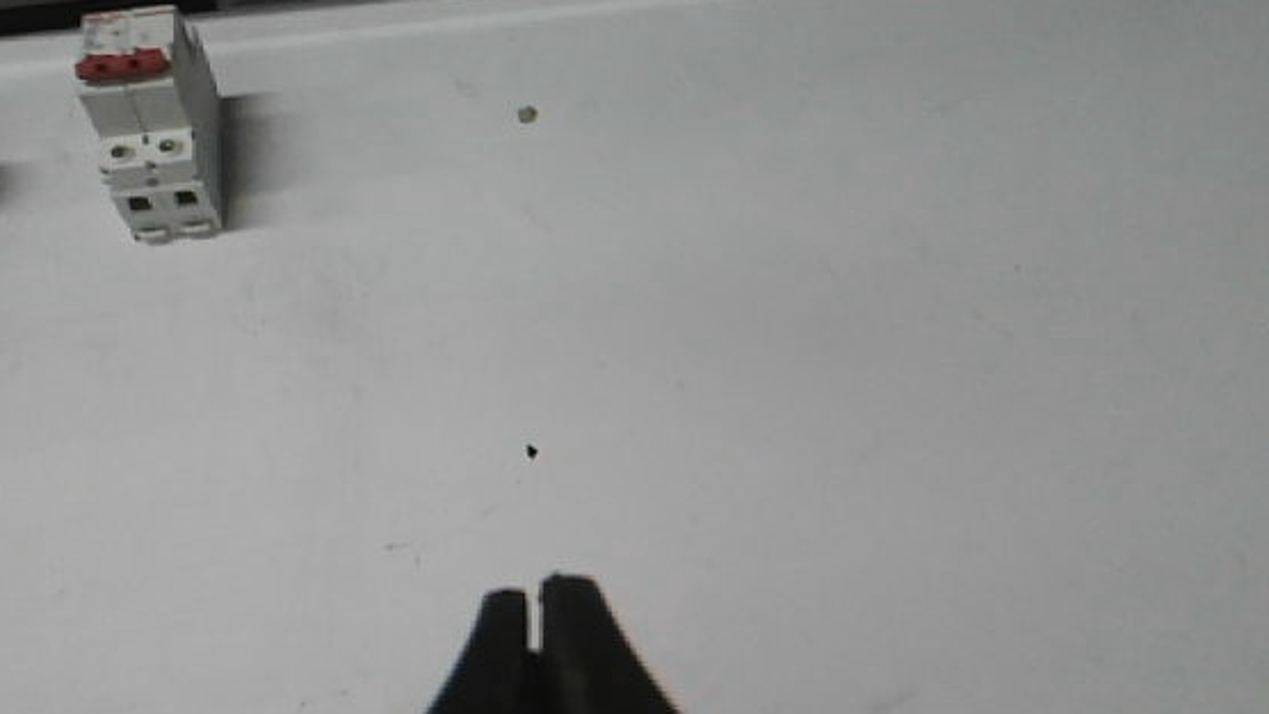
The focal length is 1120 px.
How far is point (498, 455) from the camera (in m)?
0.391
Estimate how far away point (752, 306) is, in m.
0.428
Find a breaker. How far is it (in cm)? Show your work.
Pixel: (144, 83)
Opposite edges: (136, 10), (168, 240)
Size in the image = sqrt((168 - 136)^2 + (240 - 10)^2) = 232 px
Actual size ≈ 8.7 cm
Depth = focal length * actual size / size in the image = 1120 * 8.7 / 232 = 42.0 cm
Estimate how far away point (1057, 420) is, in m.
0.396
